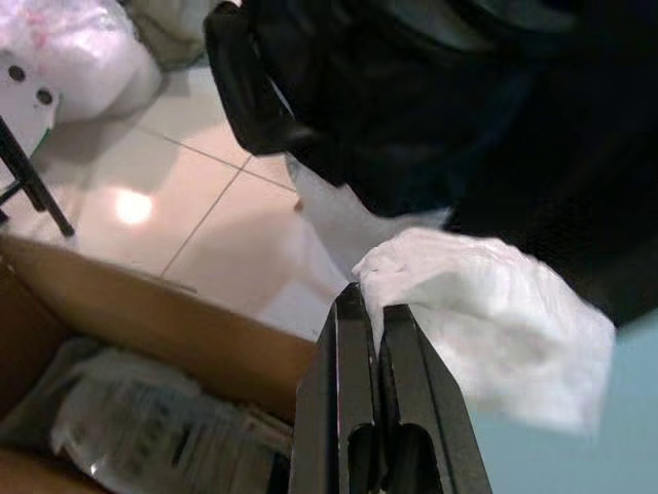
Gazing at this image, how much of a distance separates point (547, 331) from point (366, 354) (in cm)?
6.0

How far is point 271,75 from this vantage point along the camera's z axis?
520mm

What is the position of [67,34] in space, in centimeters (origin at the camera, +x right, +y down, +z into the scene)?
(-55.3, -43.4, 87.4)

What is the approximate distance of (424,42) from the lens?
13.75 inches

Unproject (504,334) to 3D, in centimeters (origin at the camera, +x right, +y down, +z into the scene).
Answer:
(4.6, 2.5, 11.2)

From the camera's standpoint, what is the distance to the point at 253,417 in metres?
0.643

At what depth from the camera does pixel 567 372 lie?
0.115 meters

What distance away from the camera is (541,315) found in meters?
0.113

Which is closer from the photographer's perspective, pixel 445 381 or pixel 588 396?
pixel 445 381

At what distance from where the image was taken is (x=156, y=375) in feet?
1.948

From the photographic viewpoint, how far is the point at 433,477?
0.212 feet

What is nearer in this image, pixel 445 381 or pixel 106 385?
pixel 445 381

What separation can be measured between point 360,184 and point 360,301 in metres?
0.412

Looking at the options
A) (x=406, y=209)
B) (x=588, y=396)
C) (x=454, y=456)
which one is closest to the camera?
(x=454, y=456)

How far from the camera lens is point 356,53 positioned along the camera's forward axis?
0.404 metres

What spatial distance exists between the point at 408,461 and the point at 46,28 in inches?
43.41

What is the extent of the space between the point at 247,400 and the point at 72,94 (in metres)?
0.775

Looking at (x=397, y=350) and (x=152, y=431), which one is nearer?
(x=397, y=350)

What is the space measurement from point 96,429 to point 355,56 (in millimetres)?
526

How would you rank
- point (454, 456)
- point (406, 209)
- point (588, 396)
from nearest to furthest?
1. point (454, 456)
2. point (588, 396)
3. point (406, 209)

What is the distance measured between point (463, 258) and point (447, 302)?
1.2 centimetres

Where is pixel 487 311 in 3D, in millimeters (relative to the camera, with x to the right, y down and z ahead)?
(41, 18, 109)

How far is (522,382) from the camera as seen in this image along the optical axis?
0.374ft
